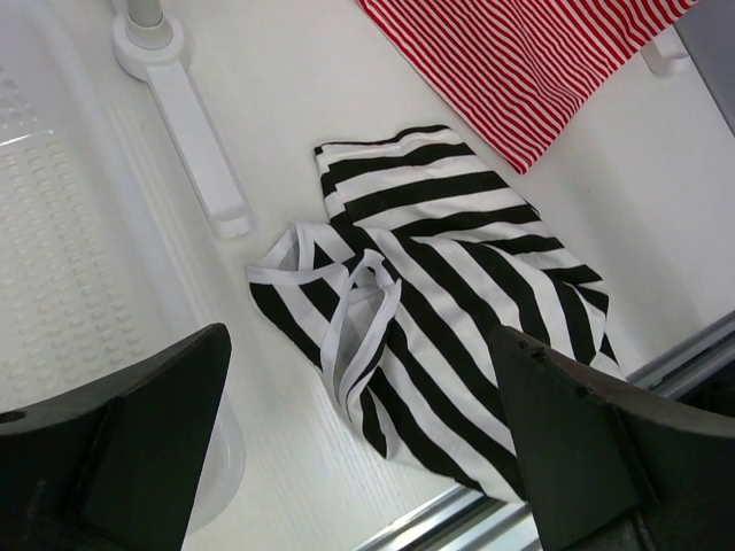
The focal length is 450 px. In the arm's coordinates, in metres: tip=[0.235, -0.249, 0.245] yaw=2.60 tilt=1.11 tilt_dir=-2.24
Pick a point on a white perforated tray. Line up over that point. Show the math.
White perforated tray: at (93, 297)
Going straight down, the gripper lands at: (296, 364)
Error right in the picture: about -0.158 m
Error up in the picture: about 0.046 m
Picture right, in the arm's axes = (cos(yaw), sin(yaw)) = (cos(2.60), sin(2.60)) = (-0.857, 0.516)
Picture up, in the arm's axes = (-sin(yaw), cos(yaw)) = (-0.516, -0.857)
Move = error right * picture right + error up * picture up = -0.158 * (-0.857, 0.516) + 0.046 * (-0.516, -0.857) = (0.112, -0.121) m
New position = tip + move = (0.235, -0.249) + (0.112, -0.121) = (0.347, -0.370) m
Distance to move = sqrt(0.112^2 + (-0.121)^2) = 0.165 m
Lined up already (within 0.02 m)? 0.165 >= 0.02, so no
